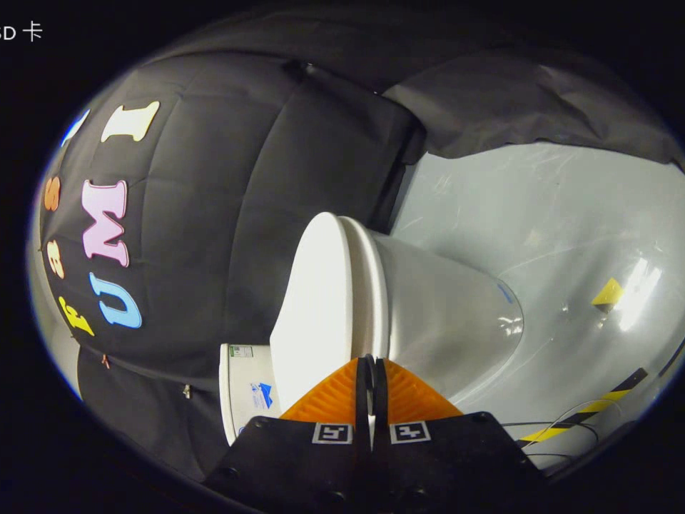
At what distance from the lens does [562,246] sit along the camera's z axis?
313mm

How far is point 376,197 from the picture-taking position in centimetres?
79.2

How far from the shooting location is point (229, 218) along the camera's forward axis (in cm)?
66.7

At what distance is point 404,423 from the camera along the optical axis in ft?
0.203

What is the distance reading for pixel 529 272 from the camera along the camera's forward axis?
1.235 ft

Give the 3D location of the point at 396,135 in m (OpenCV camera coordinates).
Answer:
(0.173, -0.496, 0.705)

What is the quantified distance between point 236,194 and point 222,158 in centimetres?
14.1

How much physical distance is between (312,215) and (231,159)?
338 mm

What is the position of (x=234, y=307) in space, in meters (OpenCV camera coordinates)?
(-0.436, 0.221, 0.842)

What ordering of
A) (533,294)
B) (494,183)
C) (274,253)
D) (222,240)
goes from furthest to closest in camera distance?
(274,253) → (222,240) → (494,183) → (533,294)

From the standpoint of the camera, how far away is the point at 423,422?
6.0 centimetres

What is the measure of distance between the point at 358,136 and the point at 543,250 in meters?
0.642

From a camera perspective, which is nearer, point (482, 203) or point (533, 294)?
point (533, 294)

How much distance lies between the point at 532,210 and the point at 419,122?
60.0cm

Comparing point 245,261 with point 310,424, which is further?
point 245,261

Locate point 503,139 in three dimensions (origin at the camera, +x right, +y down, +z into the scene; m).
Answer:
(0.428, -0.388, 0.454)

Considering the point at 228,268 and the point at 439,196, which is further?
the point at 228,268

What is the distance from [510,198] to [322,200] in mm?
549

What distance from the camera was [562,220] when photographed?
316 mm

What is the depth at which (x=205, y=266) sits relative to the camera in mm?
722

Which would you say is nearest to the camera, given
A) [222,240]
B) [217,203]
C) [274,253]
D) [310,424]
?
[310,424]

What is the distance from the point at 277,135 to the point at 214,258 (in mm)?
490

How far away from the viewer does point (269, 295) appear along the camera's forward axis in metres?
0.859
